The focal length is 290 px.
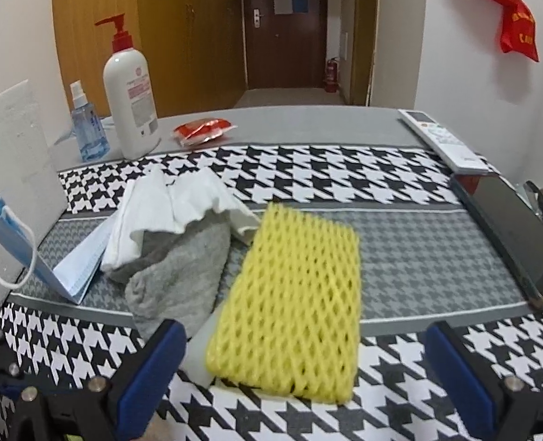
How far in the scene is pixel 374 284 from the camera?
0.548ft

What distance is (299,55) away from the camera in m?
3.231

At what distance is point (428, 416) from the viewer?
0.098 metres

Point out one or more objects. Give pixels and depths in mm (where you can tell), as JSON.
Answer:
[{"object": "yellow foam net", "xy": [294, 296]}, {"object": "grey towel", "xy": [177, 277], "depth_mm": 154}]

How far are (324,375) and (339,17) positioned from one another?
3.850 metres

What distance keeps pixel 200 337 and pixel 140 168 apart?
0.841 ft

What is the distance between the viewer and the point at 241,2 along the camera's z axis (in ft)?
9.195

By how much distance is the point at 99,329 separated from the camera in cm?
15.4

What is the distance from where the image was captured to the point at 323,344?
4.95 inches

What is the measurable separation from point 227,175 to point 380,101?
1659 mm

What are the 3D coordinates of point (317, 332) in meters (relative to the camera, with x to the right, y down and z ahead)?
(0.022, 0.055, 0.130)

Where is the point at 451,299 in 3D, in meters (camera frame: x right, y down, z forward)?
(0.113, 0.049, 0.150)

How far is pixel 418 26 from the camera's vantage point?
90.7 centimetres

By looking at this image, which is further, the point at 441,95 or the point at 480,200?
the point at 441,95

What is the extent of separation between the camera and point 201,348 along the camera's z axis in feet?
0.439

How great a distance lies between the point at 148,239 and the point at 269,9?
377.8cm

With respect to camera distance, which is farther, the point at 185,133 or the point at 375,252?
the point at 185,133

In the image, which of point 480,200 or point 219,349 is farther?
point 480,200
